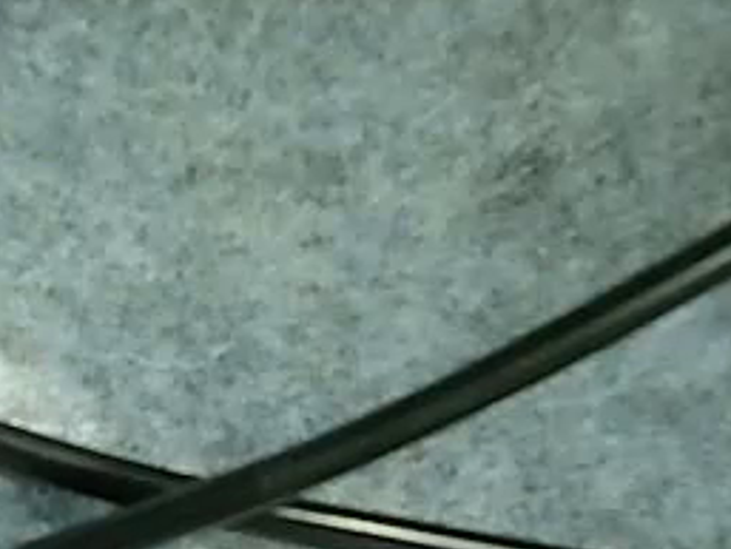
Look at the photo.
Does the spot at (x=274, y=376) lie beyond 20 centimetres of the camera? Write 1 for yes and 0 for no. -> 0
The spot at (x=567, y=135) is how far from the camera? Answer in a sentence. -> Looking through the camera, the spot at (x=567, y=135) is about 12.9 centimetres away.
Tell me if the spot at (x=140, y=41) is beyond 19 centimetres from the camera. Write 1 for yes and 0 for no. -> 0
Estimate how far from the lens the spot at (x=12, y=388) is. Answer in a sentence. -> The camera is separated from the spot at (x=12, y=388) by 11.6 centimetres.
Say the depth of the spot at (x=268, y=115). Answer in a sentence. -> The distance between the lens and the spot at (x=268, y=115) is 12.0 centimetres.
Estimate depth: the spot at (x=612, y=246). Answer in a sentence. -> In this image, the depth of the spot at (x=612, y=246) is roughly 13.1 centimetres.
